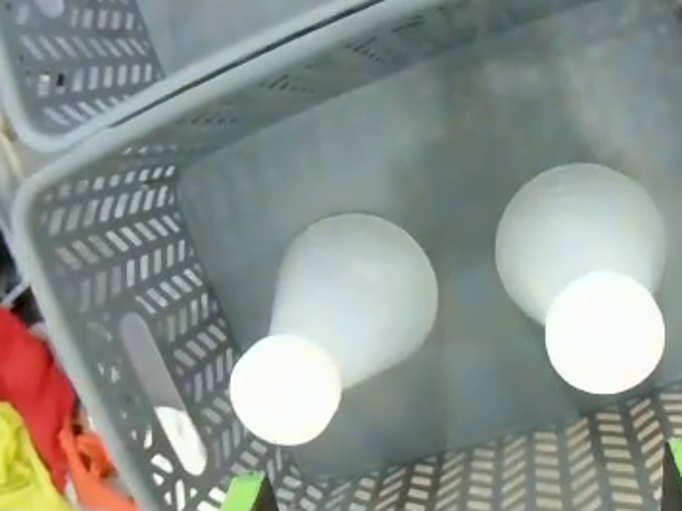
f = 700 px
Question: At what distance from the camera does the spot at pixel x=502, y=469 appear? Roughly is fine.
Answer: Around 34 cm.

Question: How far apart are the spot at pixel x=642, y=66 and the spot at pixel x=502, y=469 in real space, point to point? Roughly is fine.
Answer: Around 21 cm.

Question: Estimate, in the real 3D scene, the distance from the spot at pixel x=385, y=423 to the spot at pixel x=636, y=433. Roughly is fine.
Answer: Around 14 cm.

